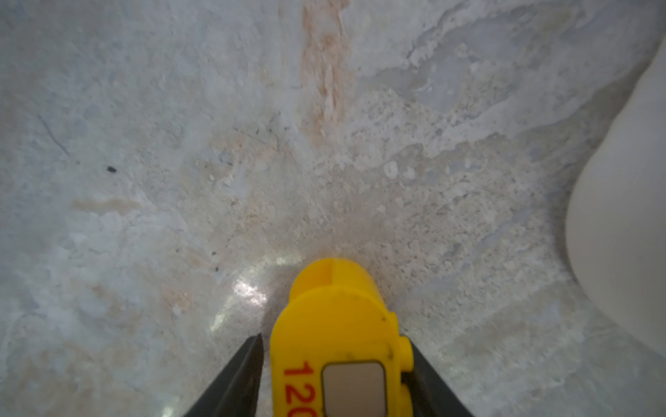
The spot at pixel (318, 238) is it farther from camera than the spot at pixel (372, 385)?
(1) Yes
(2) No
1
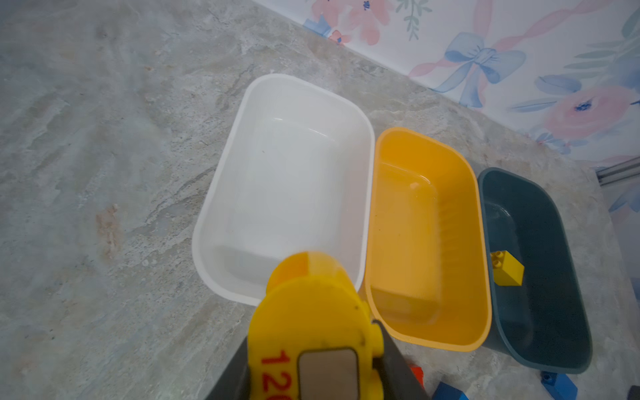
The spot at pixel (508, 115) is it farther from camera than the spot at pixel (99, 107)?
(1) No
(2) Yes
2
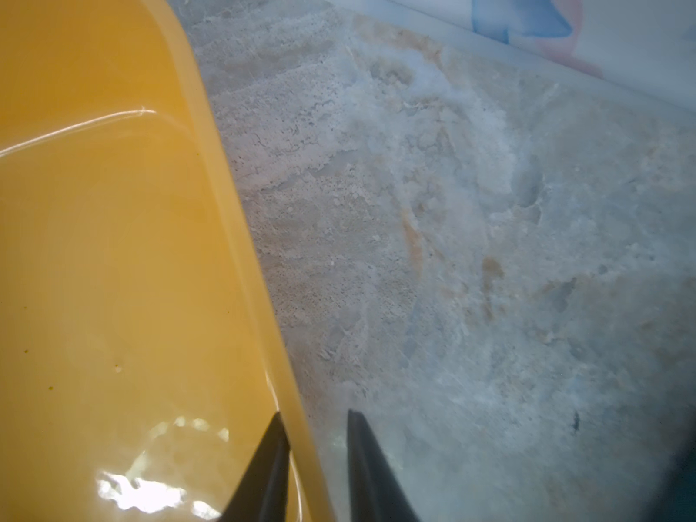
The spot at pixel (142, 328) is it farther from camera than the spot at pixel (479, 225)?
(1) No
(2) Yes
1
